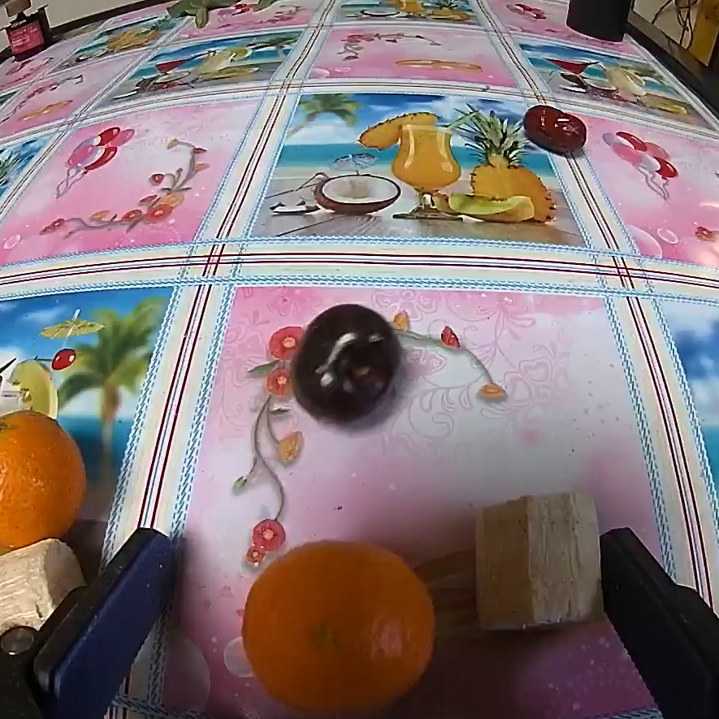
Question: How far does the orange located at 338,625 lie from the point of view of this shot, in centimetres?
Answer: 7.7 centimetres.

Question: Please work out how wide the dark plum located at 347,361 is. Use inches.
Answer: 1.1 inches.

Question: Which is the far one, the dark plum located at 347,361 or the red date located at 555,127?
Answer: The red date.

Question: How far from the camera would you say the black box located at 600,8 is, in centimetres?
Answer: 32.3 centimetres.

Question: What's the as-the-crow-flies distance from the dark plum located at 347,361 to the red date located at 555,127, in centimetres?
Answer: 16.6 centimetres.

